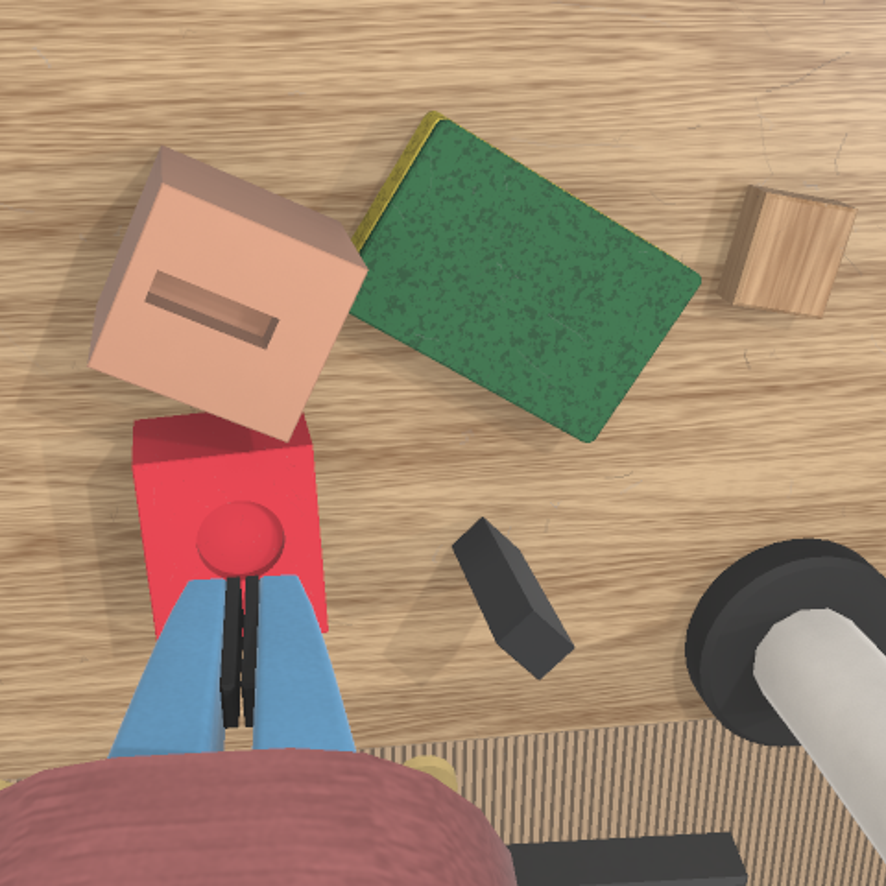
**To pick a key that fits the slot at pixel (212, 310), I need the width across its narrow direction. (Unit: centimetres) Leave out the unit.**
1

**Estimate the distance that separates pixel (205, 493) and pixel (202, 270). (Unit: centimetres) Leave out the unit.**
9

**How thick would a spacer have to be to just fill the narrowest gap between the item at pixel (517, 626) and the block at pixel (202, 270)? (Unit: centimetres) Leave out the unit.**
10

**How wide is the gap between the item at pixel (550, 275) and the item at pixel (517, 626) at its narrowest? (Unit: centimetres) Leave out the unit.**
5

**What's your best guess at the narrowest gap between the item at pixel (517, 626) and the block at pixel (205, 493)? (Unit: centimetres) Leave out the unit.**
5

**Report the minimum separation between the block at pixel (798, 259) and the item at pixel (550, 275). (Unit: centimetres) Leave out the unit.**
2

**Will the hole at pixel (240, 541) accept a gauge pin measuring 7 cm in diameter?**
no

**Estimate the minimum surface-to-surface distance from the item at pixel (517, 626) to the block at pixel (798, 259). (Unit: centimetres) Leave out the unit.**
12

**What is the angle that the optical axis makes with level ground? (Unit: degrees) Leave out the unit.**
65

